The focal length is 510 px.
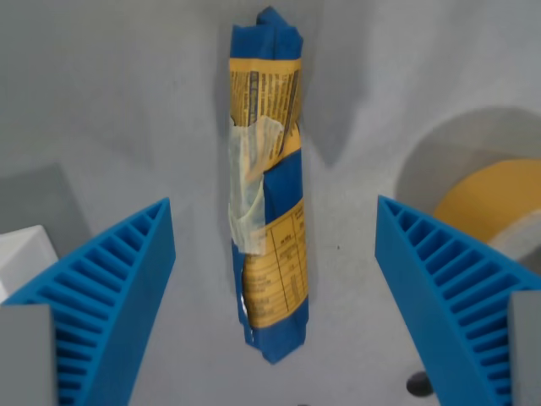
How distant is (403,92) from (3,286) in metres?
0.189

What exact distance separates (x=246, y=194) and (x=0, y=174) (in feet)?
0.398

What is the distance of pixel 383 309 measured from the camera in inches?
10.59

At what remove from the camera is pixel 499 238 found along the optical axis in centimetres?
19.7

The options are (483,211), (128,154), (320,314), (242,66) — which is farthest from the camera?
(320,314)

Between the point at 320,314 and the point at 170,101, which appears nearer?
the point at 170,101

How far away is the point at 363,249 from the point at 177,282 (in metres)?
0.096

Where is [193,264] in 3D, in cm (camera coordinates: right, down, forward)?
(-4.0, 2.8, 25.8)

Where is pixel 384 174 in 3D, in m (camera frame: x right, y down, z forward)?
(0.052, -0.016, 0.241)

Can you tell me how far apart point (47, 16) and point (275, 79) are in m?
0.103

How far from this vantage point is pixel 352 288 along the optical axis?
0.264 meters

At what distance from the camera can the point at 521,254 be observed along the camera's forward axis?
0.839ft

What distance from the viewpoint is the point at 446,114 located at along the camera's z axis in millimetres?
230

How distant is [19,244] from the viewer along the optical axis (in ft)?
0.770

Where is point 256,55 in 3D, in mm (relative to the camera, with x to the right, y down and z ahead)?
(-6, -56, 187)

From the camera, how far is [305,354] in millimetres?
280

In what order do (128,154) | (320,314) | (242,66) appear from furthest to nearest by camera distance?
(320,314) → (128,154) → (242,66)

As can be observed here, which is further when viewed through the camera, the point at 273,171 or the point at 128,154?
the point at 128,154

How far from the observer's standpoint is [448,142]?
0.772ft

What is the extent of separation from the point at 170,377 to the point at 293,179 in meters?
0.140

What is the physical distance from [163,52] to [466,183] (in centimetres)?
14.8

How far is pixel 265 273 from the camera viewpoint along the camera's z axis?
0.725 feet

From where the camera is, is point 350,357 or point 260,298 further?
point 350,357
